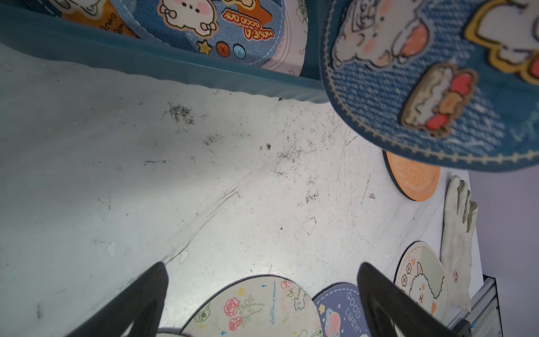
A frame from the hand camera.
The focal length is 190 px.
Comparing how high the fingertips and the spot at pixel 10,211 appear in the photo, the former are lower.
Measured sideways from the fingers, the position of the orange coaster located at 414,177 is 28.3 centimetres to the right.
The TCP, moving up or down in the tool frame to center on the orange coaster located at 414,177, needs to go 9.2 centimetres down.
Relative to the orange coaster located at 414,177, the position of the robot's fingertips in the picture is lower.
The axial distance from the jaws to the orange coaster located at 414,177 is 24.9 centimetres.
